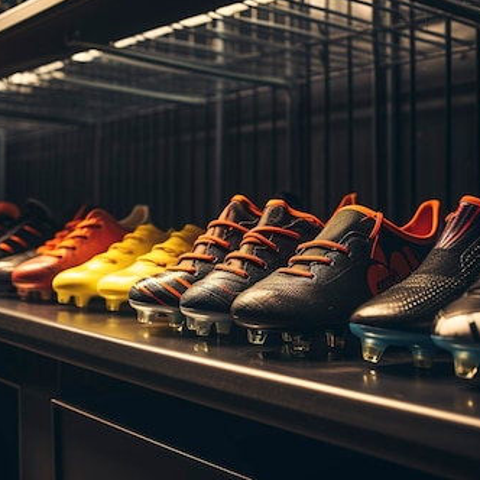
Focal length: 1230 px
checking depth order, the cleat sole @ x=393, y=339 or the yellow soccer cleat @ x=104, y=265 nearer the camera? -> The cleat sole
How far from the camera would you say the soccer cleat @ x=336, y=276 is? Report lengths in mm. -> 1165 mm
